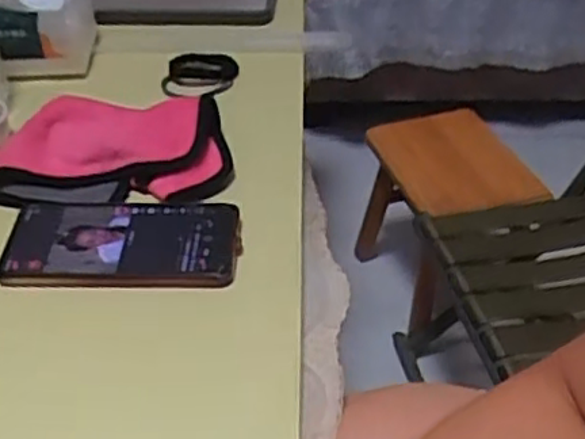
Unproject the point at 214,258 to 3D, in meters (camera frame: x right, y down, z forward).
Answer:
(-0.054, 0.027, 0.554)

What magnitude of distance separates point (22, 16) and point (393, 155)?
699 mm

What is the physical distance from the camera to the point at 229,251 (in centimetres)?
56.2

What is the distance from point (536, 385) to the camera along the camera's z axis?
387 mm

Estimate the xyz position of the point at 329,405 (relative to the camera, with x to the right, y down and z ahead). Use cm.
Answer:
(2.2, 10.9, 46.7)

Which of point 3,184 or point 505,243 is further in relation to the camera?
point 505,243

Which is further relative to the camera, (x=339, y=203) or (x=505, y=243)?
(x=339, y=203)

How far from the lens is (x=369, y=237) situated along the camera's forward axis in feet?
4.205

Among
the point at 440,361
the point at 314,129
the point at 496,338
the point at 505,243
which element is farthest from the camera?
the point at 314,129

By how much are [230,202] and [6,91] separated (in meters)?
0.293

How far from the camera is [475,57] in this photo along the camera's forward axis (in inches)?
57.86

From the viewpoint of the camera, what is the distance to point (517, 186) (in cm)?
147.4

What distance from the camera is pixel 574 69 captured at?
1.596 m

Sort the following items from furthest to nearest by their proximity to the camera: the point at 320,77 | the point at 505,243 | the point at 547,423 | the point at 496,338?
1. the point at 320,77
2. the point at 505,243
3. the point at 496,338
4. the point at 547,423

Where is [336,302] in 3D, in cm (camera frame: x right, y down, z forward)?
(3.1, 5.9, 56.6)

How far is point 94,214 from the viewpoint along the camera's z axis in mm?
587

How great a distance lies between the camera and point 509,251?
3.125 ft

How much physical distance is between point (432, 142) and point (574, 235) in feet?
1.353

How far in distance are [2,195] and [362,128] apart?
3.664 feet

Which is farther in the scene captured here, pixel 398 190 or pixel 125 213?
pixel 398 190

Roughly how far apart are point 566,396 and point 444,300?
29.39 inches

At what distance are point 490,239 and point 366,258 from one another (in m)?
0.380

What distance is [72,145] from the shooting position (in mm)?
646
